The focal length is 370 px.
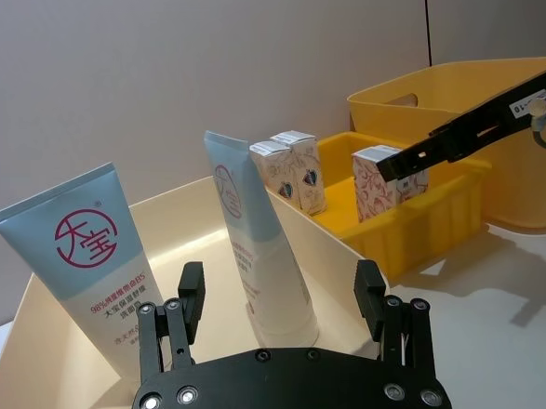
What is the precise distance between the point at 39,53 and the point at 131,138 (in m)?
0.124

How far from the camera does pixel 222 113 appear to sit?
47.2 centimetres

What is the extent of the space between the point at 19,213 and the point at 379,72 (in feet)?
1.632

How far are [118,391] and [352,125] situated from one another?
45.0cm

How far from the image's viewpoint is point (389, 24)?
52.7 centimetres

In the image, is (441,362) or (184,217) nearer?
(441,362)

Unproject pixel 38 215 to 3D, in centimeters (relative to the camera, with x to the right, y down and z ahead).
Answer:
(-14.2, 0.6, 21.8)

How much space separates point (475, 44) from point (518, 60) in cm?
14.2

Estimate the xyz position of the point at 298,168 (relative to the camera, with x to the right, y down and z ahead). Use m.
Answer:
(0.030, -0.043, 0.444)

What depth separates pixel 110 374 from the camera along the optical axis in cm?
31.4

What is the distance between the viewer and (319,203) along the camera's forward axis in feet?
1.549

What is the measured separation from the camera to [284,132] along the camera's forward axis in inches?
20.21

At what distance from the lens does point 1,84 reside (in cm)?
37.0

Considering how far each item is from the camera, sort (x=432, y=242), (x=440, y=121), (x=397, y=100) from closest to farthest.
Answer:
(x=432, y=242), (x=440, y=121), (x=397, y=100)

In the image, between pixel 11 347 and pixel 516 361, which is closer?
pixel 516 361

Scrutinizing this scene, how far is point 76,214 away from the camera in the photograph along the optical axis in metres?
0.233

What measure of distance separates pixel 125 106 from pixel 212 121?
0.347ft

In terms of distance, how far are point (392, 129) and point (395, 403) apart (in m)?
0.390

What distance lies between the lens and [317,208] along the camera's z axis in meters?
0.473

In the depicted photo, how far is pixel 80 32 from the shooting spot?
0.384m

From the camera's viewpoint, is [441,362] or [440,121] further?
[440,121]

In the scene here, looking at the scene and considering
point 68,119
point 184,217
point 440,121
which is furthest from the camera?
point 184,217

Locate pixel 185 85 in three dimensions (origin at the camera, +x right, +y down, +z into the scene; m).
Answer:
(-0.106, -0.145, 0.443)
